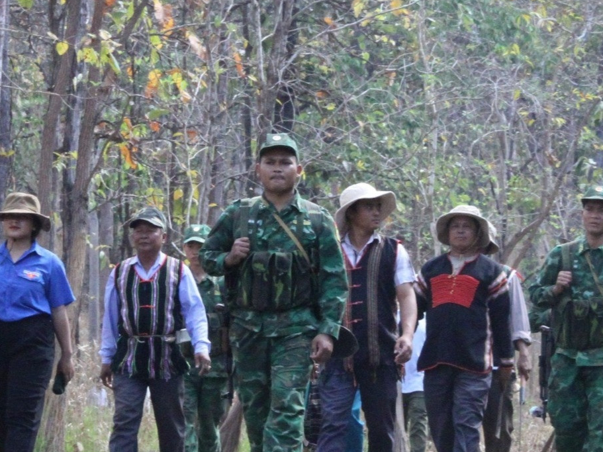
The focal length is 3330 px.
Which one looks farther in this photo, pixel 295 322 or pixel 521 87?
pixel 521 87

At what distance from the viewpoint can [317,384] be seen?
19.4m

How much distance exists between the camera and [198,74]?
3264 centimetres

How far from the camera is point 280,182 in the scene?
16955 mm

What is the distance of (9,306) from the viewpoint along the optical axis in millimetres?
19450

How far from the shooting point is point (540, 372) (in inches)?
838

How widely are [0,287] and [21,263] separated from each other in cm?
28

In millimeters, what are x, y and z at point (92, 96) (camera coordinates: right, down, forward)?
(-1617, -998, 25683)

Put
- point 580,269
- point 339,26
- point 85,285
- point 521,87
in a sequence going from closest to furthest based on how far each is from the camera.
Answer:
point 580,269 < point 339,26 < point 521,87 < point 85,285

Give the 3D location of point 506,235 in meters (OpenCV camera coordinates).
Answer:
(3.23, 0.16, 52.44)

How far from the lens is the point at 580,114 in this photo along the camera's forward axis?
48.6m

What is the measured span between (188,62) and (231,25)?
3447 millimetres

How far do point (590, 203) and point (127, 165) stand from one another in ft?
26.9

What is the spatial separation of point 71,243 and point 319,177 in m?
12.9

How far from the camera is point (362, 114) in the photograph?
130 feet

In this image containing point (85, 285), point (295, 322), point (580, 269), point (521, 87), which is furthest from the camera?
point (85, 285)

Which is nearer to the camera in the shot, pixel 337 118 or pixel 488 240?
pixel 488 240

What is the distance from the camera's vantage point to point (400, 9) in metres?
34.3

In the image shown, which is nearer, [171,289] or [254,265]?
[254,265]

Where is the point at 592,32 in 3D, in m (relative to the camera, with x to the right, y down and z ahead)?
(4.57, -3.05, 52.34)

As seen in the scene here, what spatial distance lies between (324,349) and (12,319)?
3408mm

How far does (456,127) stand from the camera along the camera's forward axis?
48.2 m

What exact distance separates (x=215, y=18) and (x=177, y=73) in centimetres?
570
